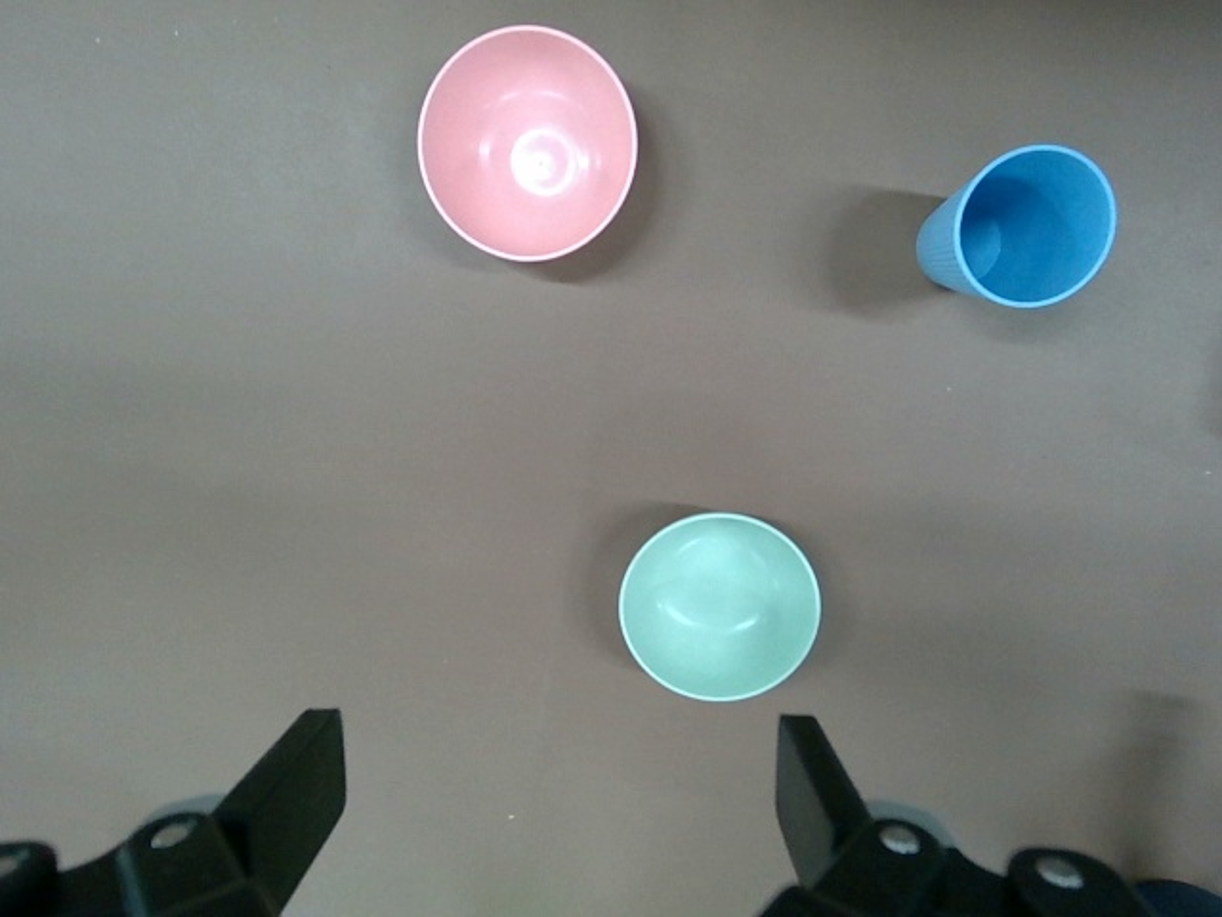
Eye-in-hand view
(1) What would you say the width of the green bowl @ column 718, row 593 is? Give it in millimeters.
Solution: ~138 mm
(2) What would you say the width of the pink bowl @ column 527, row 128 is? Give it in millimeters.
Solution: ~135 mm
(3) Which sits further from the lens, the green bowl @ column 718, row 593 or the blue cup @ column 1024, row 234?
Solution: The green bowl
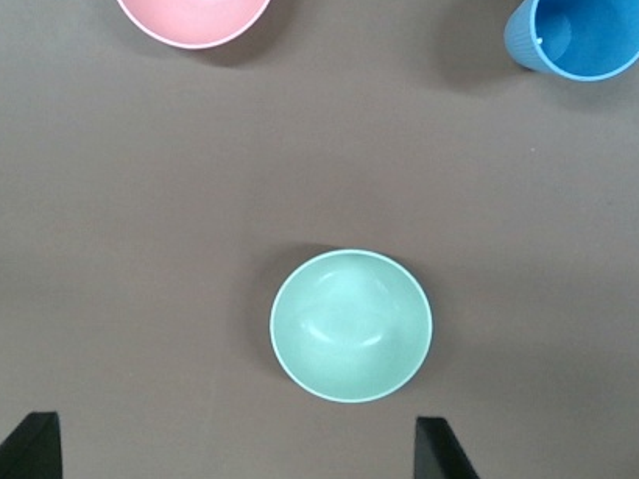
(4) Which sits further from the lens, the blue cup @ column 585, row 27 or the green bowl?
Solution: The green bowl
